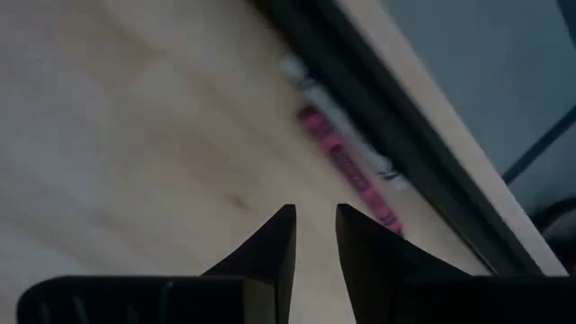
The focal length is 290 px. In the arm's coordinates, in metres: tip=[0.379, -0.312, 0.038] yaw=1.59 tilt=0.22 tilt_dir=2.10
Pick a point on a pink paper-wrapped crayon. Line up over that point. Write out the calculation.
Pink paper-wrapped crayon: at (346, 171)
Going straight down, the gripper lands at: (298, 184)
Offset right in the picture: about 0.024 m
Offset up in the picture: about 0.006 m
Picture right, in the arm's axes = (cos(yaw), sin(yaw)) = (cos(1.59), sin(1.59)) = (-0.019, 1.000)
Picture up, in the arm's axes = (-sin(yaw), cos(yaw)) = (-1.000, -0.019)
Move = offset right * picture right + offset up * picture up = 0.024 * (-0.019, 1.000) + 0.006 * (-1.000, -0.019) = (-0.006, 0.024) m
Target = tip + move = (0.379, -0.312) + (-0.006, 0.024) = (0.373, -0.288) m
Length of the move = sqrt((-0.006)^2 + 0.024^2) = 0.025 m
Already lined up (within 0.02 m)? 0.025 >= 0.02, so no
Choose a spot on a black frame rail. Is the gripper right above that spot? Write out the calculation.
Black frame rail: at (396, 99)
Going straight down, the gripper lands at: (298, 184)
Offset right in the picture: about 0.037 m
Offset up in the picture: about 0.040 m
Picture right, in the arm's axes = (cos(yaw), sin(yaw)) = (cos(1.59), sin(1.59)) = (-0.019, 1.000)
Picture up, in the arm's axes = (-sin(yaw), cos(yaw)) = (-1.000, -0.019)
Move = offset right * picture right + offset up * picture up = 0.037 * (-0.019, 1.000) + 0.040 * (-1.000, -0.019) = (-0.041, 0.036) m
Target = tip + move = (0.379, -0.312) + (-0.041, 0.036) = (0.338, -0.276) m
Length of the move = sqrt((-0.041)^2 + 0.036^2) = 0.055 m
Lined up (within 0.02 m)? 0.055 >= 0.02, so no
